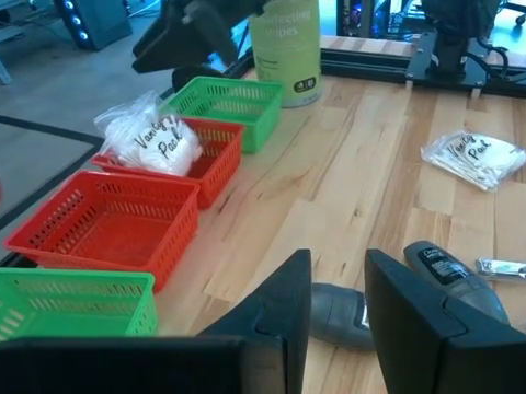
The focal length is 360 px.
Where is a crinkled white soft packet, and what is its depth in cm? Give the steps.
Position in the image: (152, 140)
Edges: (121, 165), (174, 115)
Size in pixels = √((174 − 121)² + (165 − 115)²) = 73 px
Physical size ≈ 8.7 cm
Distance = focal length × physical size ÷ size in pixels = 360 × 8.7 ÷ 73 = 42.9 cm
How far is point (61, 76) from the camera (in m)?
2.79
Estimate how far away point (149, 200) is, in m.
0.40
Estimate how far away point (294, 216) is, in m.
0.41
